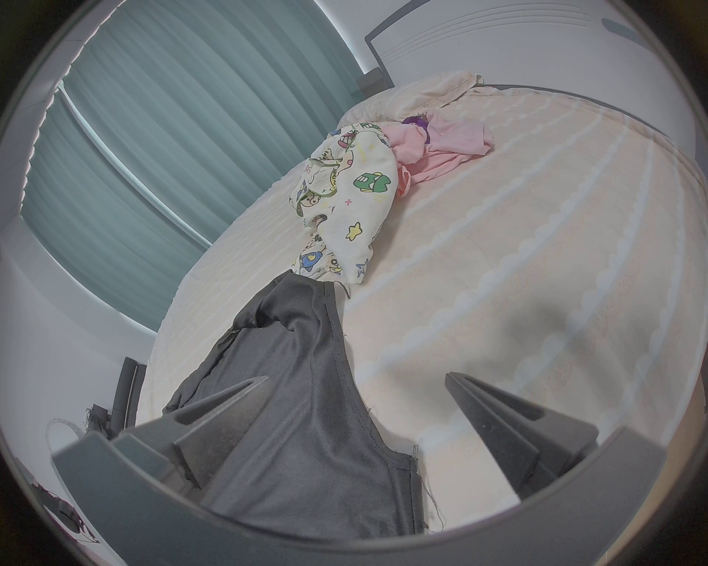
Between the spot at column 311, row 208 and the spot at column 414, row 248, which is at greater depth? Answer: spot at column 311, row 208
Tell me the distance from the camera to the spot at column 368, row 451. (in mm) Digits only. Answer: 120
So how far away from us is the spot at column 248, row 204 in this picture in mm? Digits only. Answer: 1335
